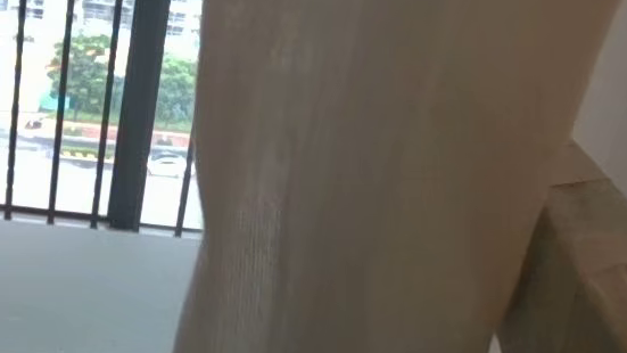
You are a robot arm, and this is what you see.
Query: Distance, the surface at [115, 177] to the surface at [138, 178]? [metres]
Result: ~0.06 metres.
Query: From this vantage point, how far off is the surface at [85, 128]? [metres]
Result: ~1.88 metres.
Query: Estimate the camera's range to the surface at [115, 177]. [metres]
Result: ~1.94 metres.
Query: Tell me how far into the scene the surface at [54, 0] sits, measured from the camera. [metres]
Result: ~1.72 metres.
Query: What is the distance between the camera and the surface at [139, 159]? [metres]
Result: ~1.94 metres.
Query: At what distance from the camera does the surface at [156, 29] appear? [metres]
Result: ~1.82 metres.
